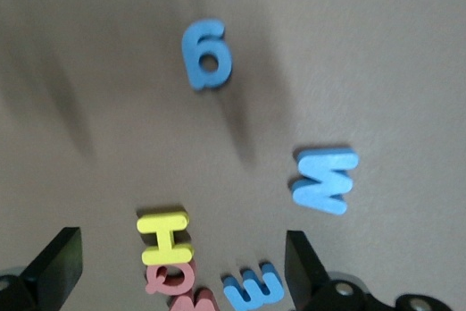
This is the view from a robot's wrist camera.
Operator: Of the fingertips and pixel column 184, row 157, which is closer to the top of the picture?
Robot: Pixel column 184, row 157 is closer to the top edge than the fingertips.
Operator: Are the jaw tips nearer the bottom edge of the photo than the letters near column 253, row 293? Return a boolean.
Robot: False.
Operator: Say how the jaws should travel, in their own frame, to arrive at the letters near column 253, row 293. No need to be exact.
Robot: Go 4 cm right, 6 cm down and 5 cm forward.
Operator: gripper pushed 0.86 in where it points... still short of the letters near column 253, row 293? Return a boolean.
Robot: True
